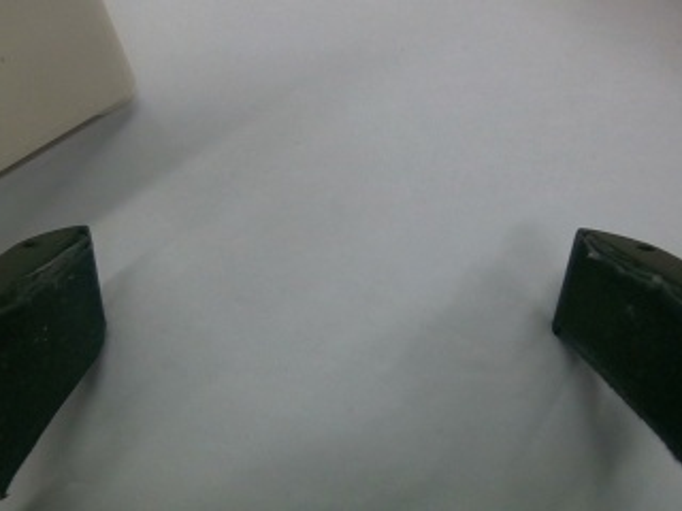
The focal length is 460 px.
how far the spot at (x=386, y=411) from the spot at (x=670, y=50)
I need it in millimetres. 135
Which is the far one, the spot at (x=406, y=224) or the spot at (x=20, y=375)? spot at (x=406, y=224)
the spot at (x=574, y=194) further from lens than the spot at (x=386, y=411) yes
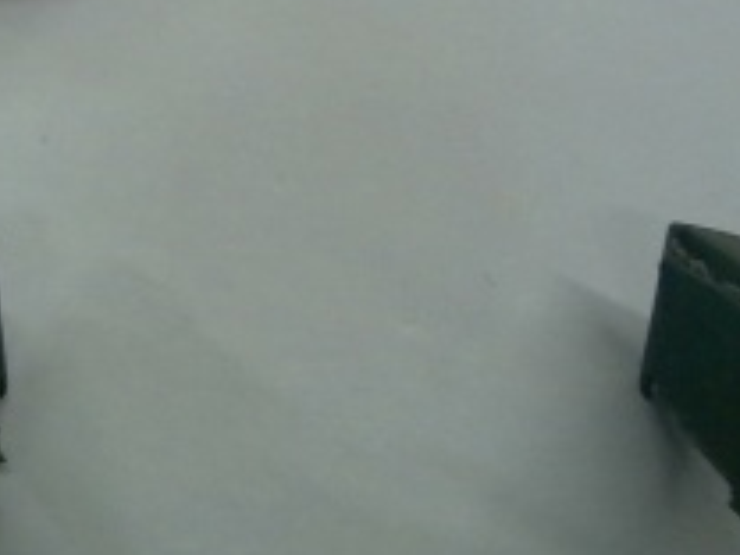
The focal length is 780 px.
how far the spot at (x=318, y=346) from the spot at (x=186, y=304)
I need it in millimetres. 20
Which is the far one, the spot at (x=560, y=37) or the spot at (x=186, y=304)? spot at (x=560, y=37)
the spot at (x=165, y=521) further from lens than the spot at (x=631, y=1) no
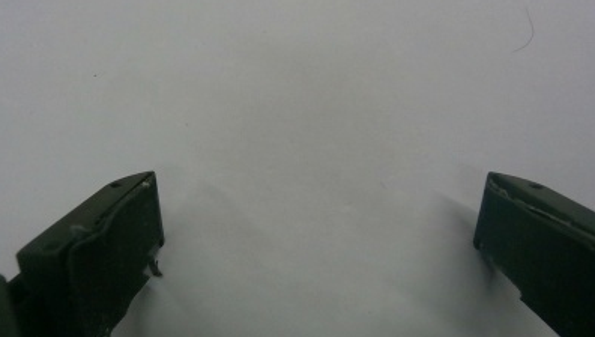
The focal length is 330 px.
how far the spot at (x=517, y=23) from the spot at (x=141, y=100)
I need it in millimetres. 163
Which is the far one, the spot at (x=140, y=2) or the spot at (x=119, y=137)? spot at (x=140, y=2)
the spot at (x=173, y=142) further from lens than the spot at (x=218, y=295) yes
